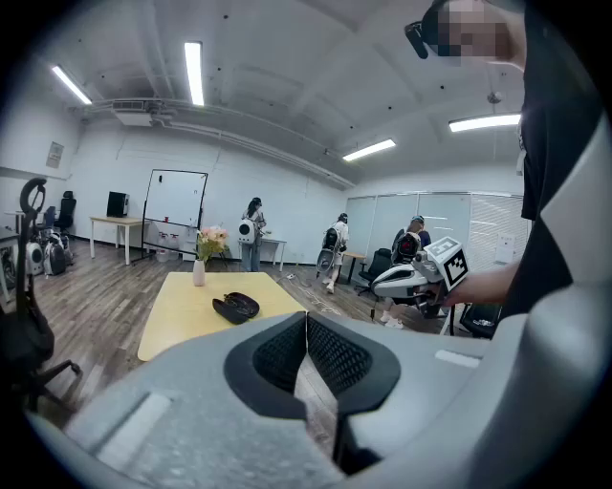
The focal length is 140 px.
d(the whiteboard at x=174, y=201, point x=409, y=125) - 4.86 m.
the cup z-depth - Not visible.
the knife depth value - No knife visible.
